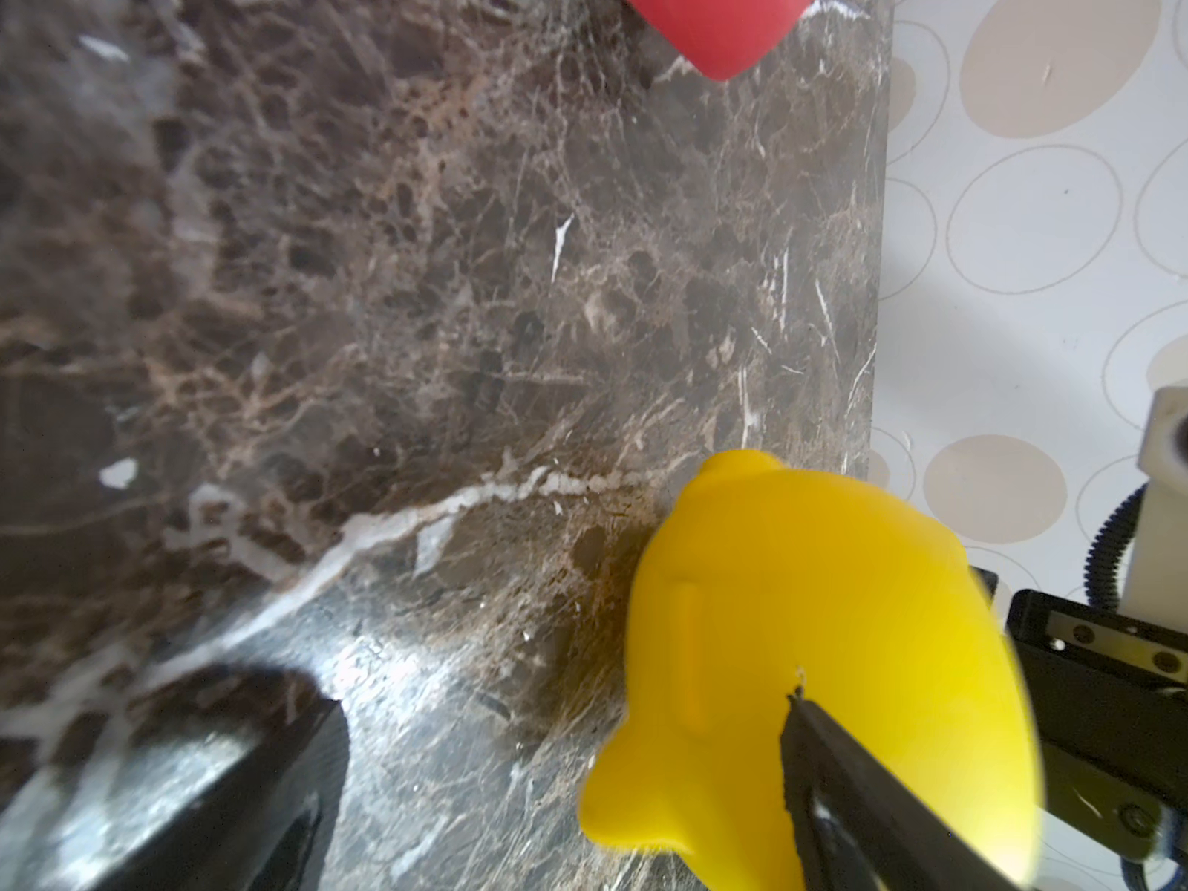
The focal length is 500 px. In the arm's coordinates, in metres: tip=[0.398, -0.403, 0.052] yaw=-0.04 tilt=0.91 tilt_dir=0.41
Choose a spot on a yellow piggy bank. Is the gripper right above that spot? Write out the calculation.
Yellow piggy bank: pixel (800, 580)
Spot straight below the gripper: (449, 660)
Offset right in the picture ≈ 0.057 m
Offset up in the picture ≈ 0.016 m
Picture right, in the arm's axes = (cos(yaw), sin(yaw)) = (cos(-0.04), sin(-0.04)) = (0.999, -0.040)
Picture up, in the arm's axes = (-sin(yaw), cos(yaw)) = (0.040, 0.999)
Move = offset right × picture right + offset up × picture up = 0.057 × (0.999, -0.040) + 0.016 × (0.040, 0.999) = (0.058, 0.014) m
Target = tip + move = (0.398, -0.403) + (0.058, 0.014) = (0.456, -0.389) m
Length of the move = √(0.058² + 0.014²) = 0.060 m
Lined up (within 0.02 m)? 0.060 ≥ 0.02, so no
